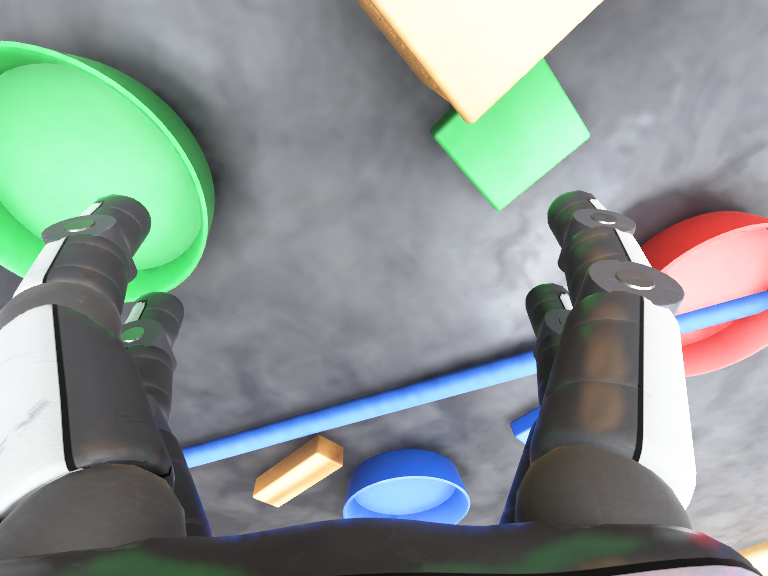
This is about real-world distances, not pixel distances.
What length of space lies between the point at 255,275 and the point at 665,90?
0.225 meters

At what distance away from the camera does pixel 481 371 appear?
0.845 feet

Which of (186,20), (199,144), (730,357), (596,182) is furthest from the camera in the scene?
(730,357)

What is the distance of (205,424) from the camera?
28.8cm

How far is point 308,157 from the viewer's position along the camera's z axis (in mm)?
181

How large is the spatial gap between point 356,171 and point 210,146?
69mm

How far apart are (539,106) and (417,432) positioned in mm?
249

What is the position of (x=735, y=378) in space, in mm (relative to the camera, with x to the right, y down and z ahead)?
(275, 71, 294)

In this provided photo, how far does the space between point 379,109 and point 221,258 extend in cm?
11.6

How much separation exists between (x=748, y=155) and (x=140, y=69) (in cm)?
29.3

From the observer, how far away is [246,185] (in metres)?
0.187

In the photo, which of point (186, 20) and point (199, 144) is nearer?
point (186, 20)

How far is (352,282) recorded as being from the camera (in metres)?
0.223

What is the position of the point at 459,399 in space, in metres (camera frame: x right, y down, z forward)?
(0.058, 0.086, 0.289)

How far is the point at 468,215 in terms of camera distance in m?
0.203

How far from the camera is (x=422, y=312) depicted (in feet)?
0.784

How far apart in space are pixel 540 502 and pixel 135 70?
0.668 ft

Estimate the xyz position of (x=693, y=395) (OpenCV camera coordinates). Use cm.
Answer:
(25.0, 8.7, 30.3)

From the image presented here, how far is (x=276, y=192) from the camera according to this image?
0.190 meters

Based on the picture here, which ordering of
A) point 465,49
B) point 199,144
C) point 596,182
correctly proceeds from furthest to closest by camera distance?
point 596,182
point 199,144
point 465,49

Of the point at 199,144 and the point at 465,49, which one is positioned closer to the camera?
the point at 465,49

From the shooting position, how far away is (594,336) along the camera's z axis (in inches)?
2.50

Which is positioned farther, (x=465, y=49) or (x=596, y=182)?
(x=596, y=182)
